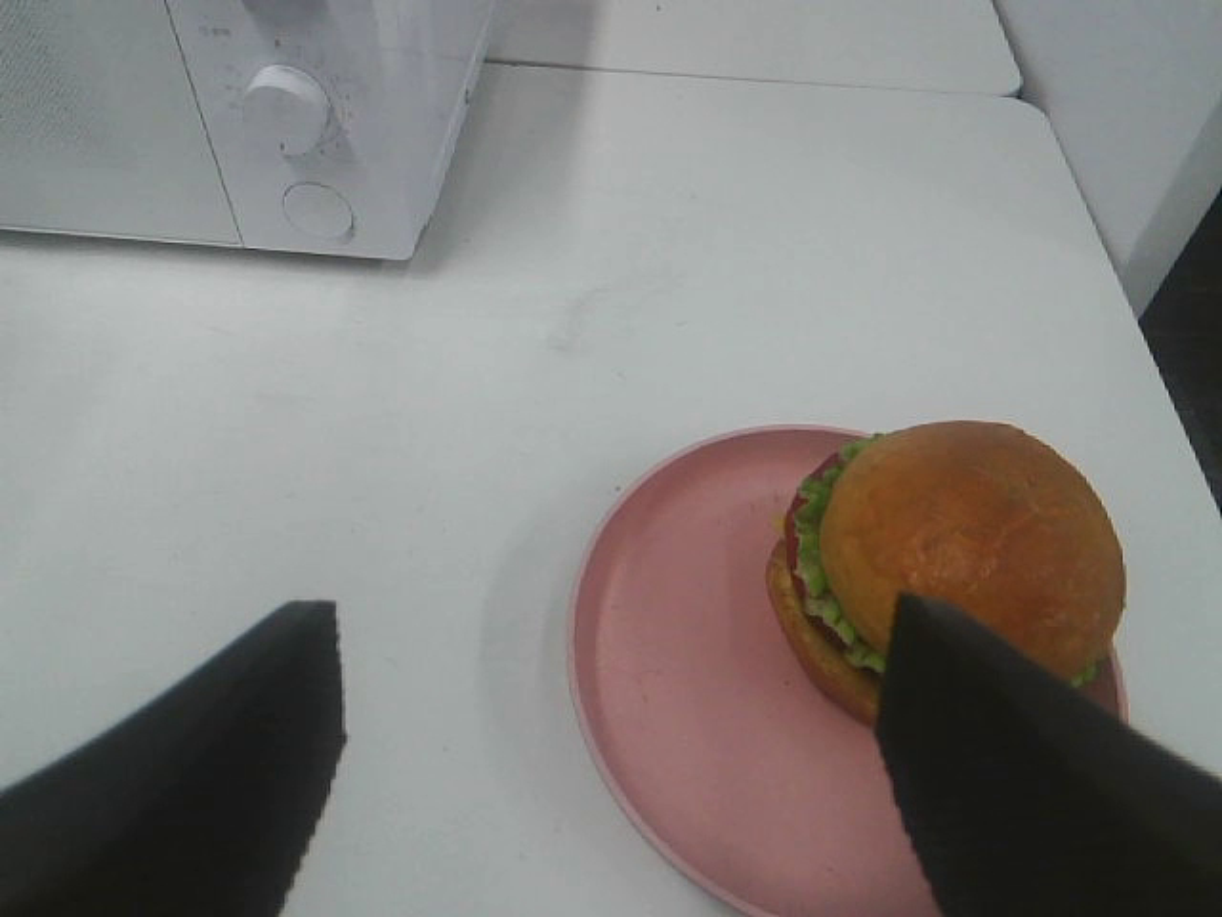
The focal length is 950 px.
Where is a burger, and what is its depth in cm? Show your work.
Pixel: (948, 554)
Opposite edges: (773, 596), (1115, 535)
Span in pixels = √((1115 - 773)² + (596 - 535)²) = 347 px
True span ≈ 11.9 cm
Depth = focal length · true span / span in pixels = 950 · 11.9 / 347 = 32.6 cm
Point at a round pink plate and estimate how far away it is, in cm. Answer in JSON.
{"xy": [671, 709], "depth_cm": 36.7}
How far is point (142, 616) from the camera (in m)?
0.396
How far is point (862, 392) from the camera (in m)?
0.492
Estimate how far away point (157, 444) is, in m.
0.455
